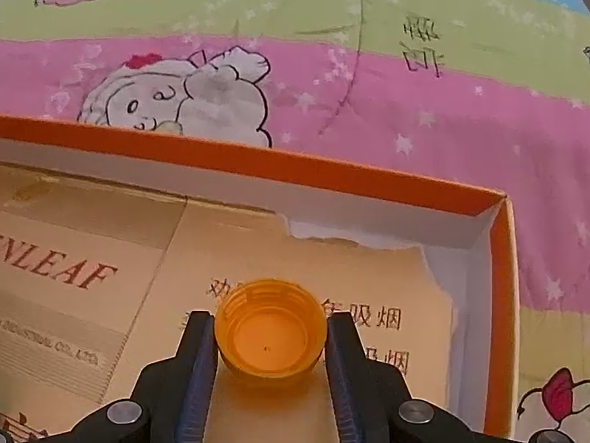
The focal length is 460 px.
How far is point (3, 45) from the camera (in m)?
0.266
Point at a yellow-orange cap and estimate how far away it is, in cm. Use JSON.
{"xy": [272, 326], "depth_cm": 12.3}
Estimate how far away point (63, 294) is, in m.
0.150
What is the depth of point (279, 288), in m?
0.126
